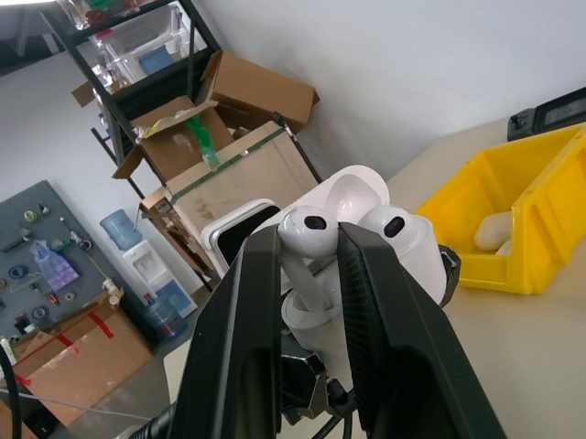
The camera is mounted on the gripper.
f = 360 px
Q1. Quick one: depth of pixel (x=283, y=120)? Tell me briefly.
A1. Judging by eye, pixel (x=283, y=120) is 1109 millimetres from the camera.

Q2. Range to pixel (x=270, y=294)? Use a full sentence.
A2. In this image, the depth of pixel (x=270, y=294) is roughly 65 millimetres.

Q3. Along the viewing direction, how far away is pixel (x=545, y=235)? Tell me briefly.
A3. Pixel (x=545, y=235) appears at a camera distance of 291 millimetres.

Q4. Estimate the camera's range to pixel (x=491, y=239). Tell me briefly.
A4. Pixel (x=491, y=239) lies at roughly 370 millimetres from the camera.

